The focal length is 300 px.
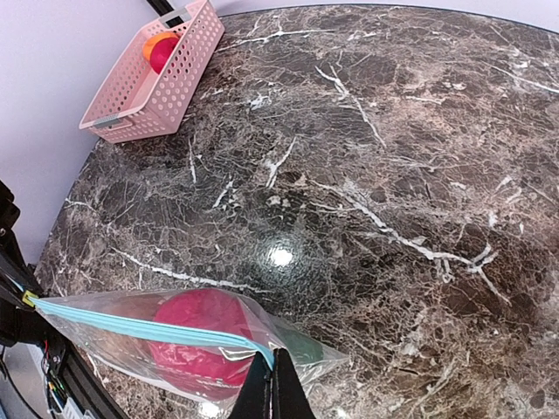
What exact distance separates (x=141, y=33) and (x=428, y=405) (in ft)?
2.593

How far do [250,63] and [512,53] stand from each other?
39.3 centimetres

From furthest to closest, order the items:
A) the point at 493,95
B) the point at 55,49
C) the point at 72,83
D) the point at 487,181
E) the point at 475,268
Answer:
the point at 72,83
the point at 55,49
the point at 493,95
the point at 487,181
the point at 475,268

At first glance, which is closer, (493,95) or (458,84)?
(493,95)

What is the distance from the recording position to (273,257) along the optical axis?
299 mm

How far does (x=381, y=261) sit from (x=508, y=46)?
0.340 m

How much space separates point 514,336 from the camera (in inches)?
6.94

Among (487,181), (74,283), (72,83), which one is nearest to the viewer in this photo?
(487,181)

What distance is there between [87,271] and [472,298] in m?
0.520

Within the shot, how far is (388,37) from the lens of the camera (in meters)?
0.351

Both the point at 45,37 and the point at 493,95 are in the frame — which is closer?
the point at 493,95

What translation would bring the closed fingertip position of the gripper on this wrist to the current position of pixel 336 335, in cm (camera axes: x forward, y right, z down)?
(15.0, 5.7, 5.8)

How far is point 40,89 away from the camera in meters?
0.472

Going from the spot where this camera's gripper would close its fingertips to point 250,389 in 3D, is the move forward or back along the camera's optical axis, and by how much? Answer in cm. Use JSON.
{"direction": "back", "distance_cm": 2.5}

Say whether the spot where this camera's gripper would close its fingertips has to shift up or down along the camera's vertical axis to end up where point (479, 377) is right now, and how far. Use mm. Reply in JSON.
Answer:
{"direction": "down", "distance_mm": 85}

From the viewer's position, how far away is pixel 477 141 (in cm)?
25.1

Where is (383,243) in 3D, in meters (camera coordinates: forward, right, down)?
(0.258, 0.102, 0.030)

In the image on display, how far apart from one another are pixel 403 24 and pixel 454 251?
0.333m

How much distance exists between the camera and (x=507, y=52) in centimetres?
26.5

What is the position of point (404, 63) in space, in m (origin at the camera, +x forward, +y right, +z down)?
(0.323, 0.169, -0.186)

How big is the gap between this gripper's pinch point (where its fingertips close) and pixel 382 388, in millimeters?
177

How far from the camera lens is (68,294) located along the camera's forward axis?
0.426 metres

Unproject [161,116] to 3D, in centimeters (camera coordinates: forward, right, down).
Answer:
(41.0, -16.4, -13.9)

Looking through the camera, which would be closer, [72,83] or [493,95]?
[493,95]

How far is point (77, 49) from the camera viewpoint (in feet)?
1.665

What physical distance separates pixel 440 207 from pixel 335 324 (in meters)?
0.144

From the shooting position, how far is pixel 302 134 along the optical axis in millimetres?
343
